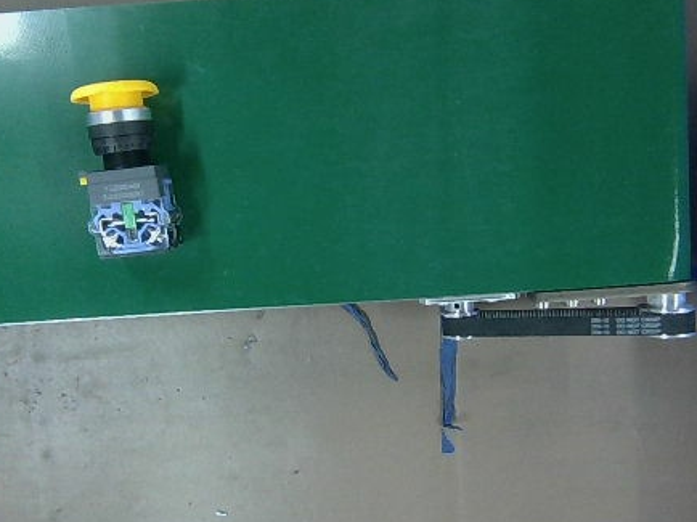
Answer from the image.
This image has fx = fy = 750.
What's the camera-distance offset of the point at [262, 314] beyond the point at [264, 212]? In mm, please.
approximately 77 mm
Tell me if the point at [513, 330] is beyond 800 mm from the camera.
no
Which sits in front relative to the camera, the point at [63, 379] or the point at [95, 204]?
the point at [95, 204]
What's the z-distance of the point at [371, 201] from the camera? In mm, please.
approximately 365 mm
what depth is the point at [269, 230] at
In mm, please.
approximately 367 mm
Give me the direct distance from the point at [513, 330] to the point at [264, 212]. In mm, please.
approximately 141 mm
